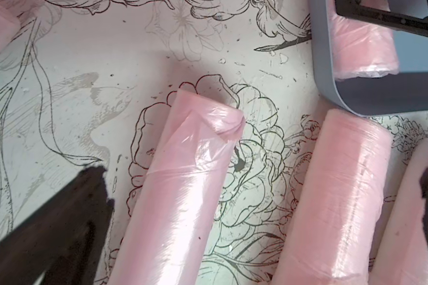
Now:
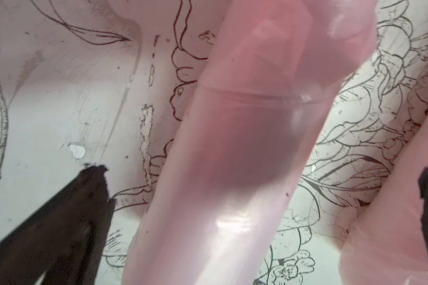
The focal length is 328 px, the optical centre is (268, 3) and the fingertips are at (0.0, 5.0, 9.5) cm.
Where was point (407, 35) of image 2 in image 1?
[280, 137]
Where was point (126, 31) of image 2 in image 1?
[100, 154]
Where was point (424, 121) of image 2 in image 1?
[300, 196]
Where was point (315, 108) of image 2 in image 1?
[210, 174]
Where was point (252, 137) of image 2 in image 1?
[176, 196]
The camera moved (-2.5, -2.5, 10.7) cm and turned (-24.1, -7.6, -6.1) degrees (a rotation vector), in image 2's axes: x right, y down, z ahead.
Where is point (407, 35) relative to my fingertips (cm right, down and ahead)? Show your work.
Match in image 1: (280, 137)
Lens distortion: small
Corrected for the turn = (280, 137) rotated by (24.1, 7.6, 6.1) degrees = (316, -4)
Disparity in x = 316 - 407 = -91 px
Pixels from centre = 316 - 268 = 48 px
Depth = (focal length * move right - pixels from centre * move ahead) / disparity = (328 * (-2.5) - 48 * 10.7) / (-91) = (-820 - 513.6) / (-91) = -1333.6 / (-91) = 14.7 cm
Right of the camera = (x - centre x) * depth / focal length = (407 - 268) * 14.7 / 328 = 6.2 cm
Down from the camera = (y - centre y) * depth / focal length = (35 - 3) * 14.7 / 328 = 1.4 cm
From the fingertips = (right, down, depth) - fingertips = (6.2, 1.4, 14.7) - (0.0, 5.0, 9.5) = (6.2, -3.6, 5.2) cm
Between the fingers? no
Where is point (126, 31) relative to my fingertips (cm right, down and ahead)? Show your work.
Match in image 1: (100, 154)
Lens distortion: small, but non-square pixels can throw off triangulation
Depth: about 12.5 cm
Right of the camera = (x - centre x) * depth / focal length = (126 - 268) * 12.5 / 328 = -5.4 cm
Down from the camera = (y - centre y) * depth / focal length = (31 - 3) * 12.5 / 328 = 1.1 cm
From the fingertips = (right, down, depth) - fingertips = (-5.4, 1.1, 12.5) - (0.0, 5.0, 9.5) = (-5.4, -3.9, 3.0) cm
Between the fingers? no
